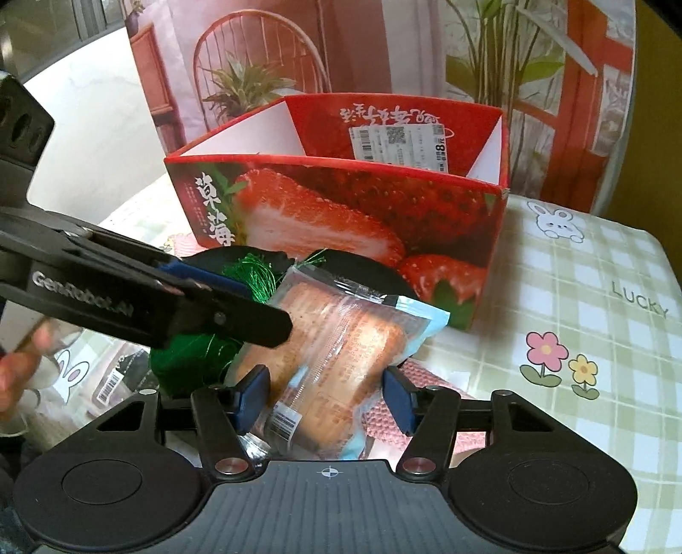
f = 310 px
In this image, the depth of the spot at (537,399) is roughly 187 mm.
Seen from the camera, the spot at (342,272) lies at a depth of 231 mm.
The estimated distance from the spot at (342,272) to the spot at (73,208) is 1243 mm.
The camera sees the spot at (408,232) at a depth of 200 mm.
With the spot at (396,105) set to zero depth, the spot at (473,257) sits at -145 mm.
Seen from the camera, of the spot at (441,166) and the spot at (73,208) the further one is the spot at (73,208).
